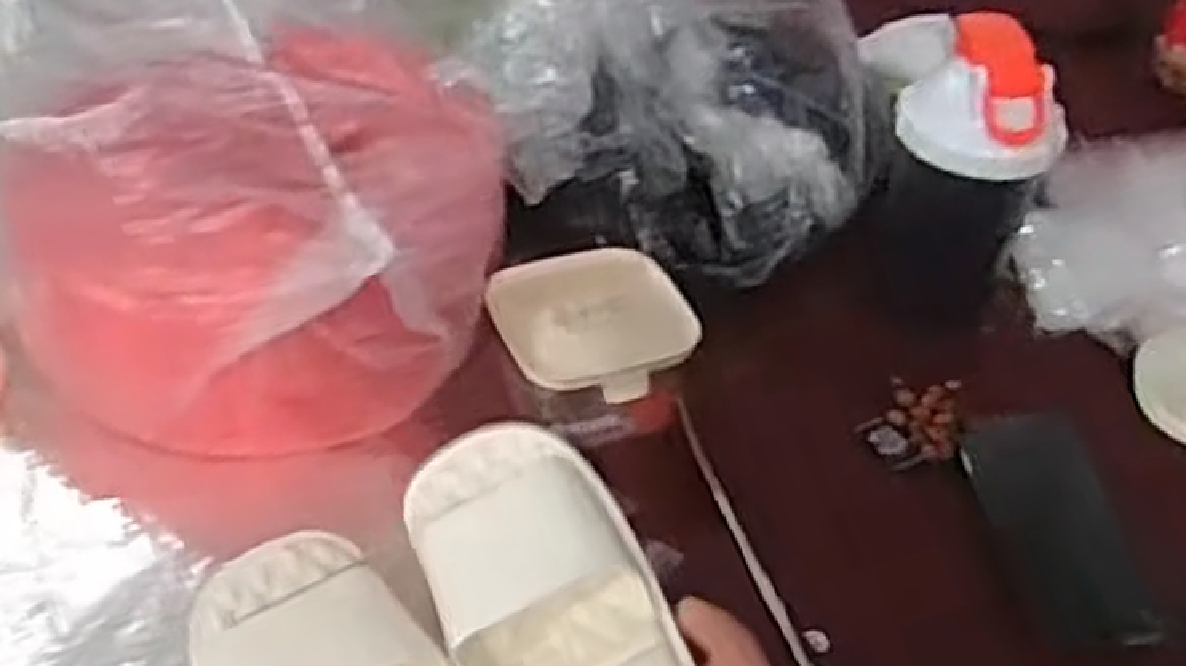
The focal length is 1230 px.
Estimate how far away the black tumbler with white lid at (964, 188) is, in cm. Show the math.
Opposite edges: (948, 14), (974, 319)
True size ≈ 19.5 cm
Apparent size = √((974 − 948)² + (319 − 14)²) = 306 px
Depth = focal length × true size ÷ apparent size = 1230 × 19.5 ÷ 306 = 78.4 cm
